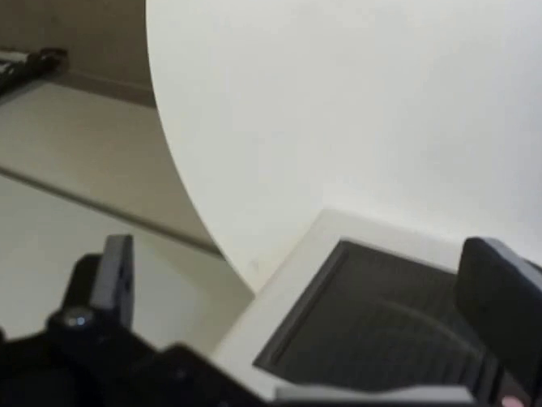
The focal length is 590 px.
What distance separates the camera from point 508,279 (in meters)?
0.149

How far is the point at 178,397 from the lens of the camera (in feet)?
0.289

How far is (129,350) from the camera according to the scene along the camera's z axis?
0.343 ft

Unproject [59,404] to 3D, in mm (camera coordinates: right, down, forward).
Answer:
(-40, 38, 109)

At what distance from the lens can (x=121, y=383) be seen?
0.303ft

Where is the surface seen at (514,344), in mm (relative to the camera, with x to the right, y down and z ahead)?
(55, 32, 146)

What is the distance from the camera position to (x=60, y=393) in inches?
4.27

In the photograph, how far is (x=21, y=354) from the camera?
0.107m

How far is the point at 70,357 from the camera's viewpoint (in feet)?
0.337

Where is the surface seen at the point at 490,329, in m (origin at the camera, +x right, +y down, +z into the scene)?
(0.052, 0.031, 0.155)

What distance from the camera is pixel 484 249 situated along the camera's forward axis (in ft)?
0.523

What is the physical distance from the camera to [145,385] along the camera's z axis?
0.090 m
